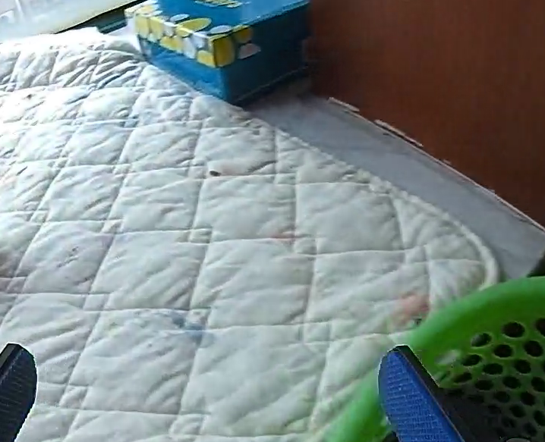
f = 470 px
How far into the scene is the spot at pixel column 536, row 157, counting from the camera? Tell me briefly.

Roughly 31.2cm.

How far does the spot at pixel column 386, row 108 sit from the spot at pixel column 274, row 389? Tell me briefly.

Close to 28.3cm.

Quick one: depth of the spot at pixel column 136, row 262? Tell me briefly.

Depth: 33.9cm.

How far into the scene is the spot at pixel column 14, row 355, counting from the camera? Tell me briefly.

Approximately 9.5cm.

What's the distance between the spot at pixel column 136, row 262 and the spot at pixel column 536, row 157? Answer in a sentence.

The distance is about 31.4cm.

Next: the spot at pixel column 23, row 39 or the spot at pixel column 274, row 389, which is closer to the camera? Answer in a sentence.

The spot at pixel column 274, row 389 is in front.

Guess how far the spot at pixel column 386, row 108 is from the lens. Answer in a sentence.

The spot at pixel column 386, row 108 sits about 42.6cm away.

